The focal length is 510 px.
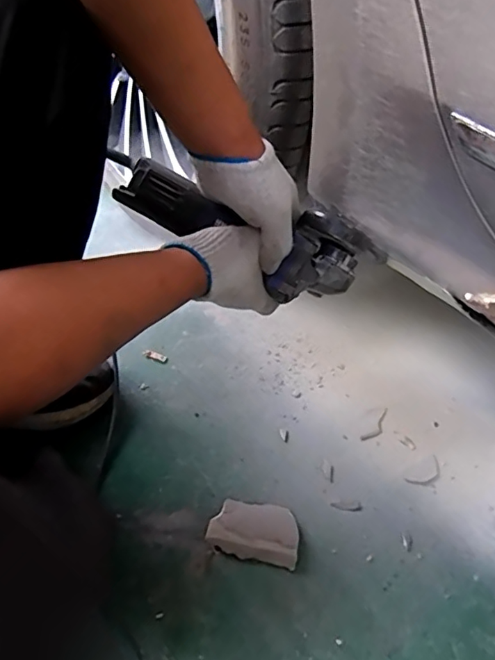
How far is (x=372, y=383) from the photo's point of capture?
75.2 centimetres

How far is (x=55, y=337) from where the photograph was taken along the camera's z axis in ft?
1.106

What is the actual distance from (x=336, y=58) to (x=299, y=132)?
12.6 centimetres

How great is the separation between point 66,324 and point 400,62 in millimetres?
340

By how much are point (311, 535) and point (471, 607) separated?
182 mm

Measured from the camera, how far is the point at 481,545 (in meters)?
0.599

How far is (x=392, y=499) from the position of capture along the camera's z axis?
0.629 m

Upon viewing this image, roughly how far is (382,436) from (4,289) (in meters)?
0.523

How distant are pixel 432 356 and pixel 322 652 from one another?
467 millimetres

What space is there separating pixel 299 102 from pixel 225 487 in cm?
45.4

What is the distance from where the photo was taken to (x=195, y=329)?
79.3cm

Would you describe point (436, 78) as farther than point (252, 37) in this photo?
No

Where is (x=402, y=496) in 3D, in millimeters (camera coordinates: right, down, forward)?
(194, 207, 634)

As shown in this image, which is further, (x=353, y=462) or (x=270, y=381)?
(x=270, y=381)

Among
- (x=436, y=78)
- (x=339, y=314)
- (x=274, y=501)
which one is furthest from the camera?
(x=339, y=314)

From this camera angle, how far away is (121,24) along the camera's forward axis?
1.246ft

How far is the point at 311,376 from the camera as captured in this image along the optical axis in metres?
0.750

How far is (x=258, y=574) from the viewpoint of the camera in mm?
554

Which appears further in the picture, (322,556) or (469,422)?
(469,422)

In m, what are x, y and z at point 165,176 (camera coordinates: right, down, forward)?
(-0.086, -0.163, 0.538)

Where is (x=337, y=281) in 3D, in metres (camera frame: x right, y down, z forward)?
(0.095, -0.051, 0.539)

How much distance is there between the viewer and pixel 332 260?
0.547 m

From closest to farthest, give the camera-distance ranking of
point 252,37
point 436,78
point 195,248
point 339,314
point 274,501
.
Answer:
point 436,78 < point 195,248 < point 252,37 < point 274,501 < point 339,314
